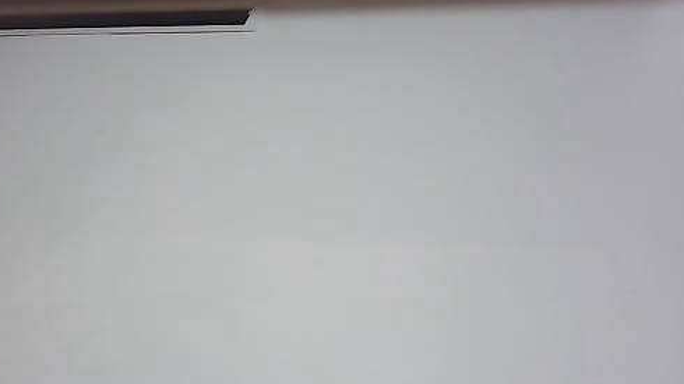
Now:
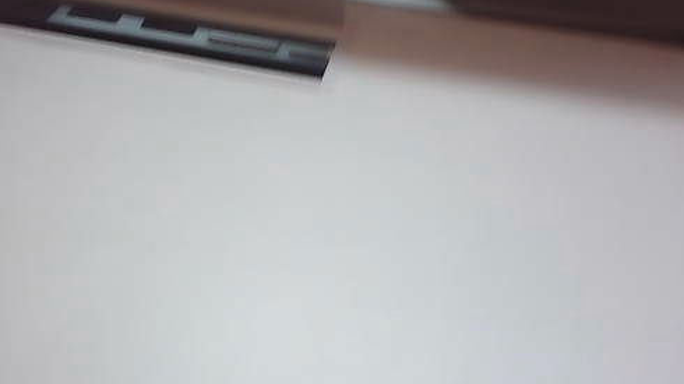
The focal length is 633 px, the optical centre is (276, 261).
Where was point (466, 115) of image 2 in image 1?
[370, 26]
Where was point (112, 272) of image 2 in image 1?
[66, 144]
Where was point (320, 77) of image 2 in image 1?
[244, 24]
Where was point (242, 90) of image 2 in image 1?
[176, 39]
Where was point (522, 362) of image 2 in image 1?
[430, 138]
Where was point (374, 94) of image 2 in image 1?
[291, 26]
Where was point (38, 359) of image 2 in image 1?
[0, 195]
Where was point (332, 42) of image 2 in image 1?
[252, 6]
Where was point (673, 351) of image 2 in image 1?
[559, 114]
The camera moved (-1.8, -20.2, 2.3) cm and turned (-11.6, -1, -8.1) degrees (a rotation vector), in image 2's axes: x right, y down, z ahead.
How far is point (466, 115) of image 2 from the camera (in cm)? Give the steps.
In image 1: (370, 26)
Lens distortion: small
With the camera's turn undone = (370, 26) rotated by (11.6, 1, 8.1) degrees = (437, -116)
Parallax in y = -116 - 115 = -231 px
Pixels from centre = -116 - 261 = -377 px
Depth = (focal length * move down - pixels from centre * move ahead) / parallax = (633 * (-20.2) - (-377) * 2.3) / (-231) = (-12786.6 - (-867.1)) / (-231) = -11919.5 / (-231) = 51.6 cm
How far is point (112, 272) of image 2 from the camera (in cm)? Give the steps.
In image 1: (66, 144)
Lens distortion: small
With the camera's turn undone = (66, 144) rotated by (11.6, 1, 8.1) degrees = (94, -24)
Parallax in y = -24 - 272 = -296 px
Pixels from centre = -24 - 261 = -285 px
Depth = (focal length * move down - pixels from centre * move ahead) / parallax = (633 * (-20.2) - (-285) * 2.3) / (-296) = (-12786.6 - (-655.5)) / (-296) = -12131.1 / (-296) = 41.0 cm
